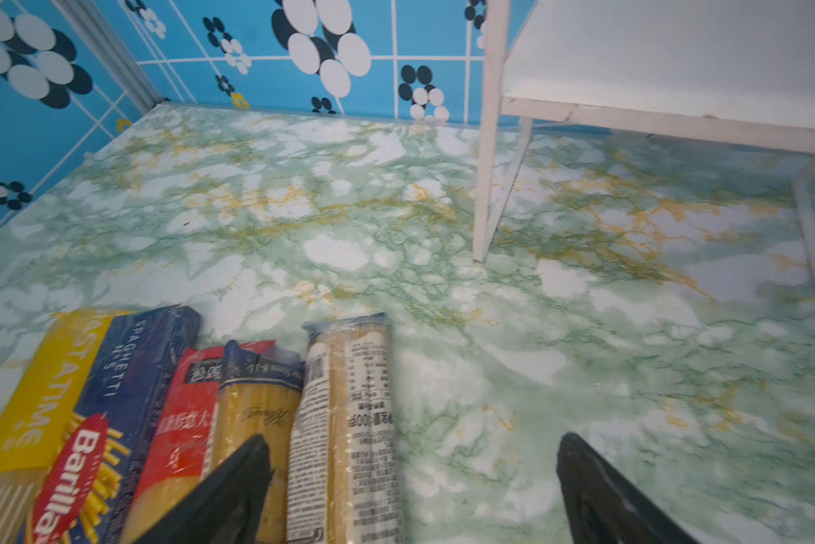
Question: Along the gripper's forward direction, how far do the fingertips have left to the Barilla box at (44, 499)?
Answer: Approximately 6.7 cm.

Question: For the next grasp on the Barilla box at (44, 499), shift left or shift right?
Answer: Going by the photo, left.

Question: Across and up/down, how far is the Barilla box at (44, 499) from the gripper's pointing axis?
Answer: Move the gripper 25.1 cm left and 13.9 cm down.

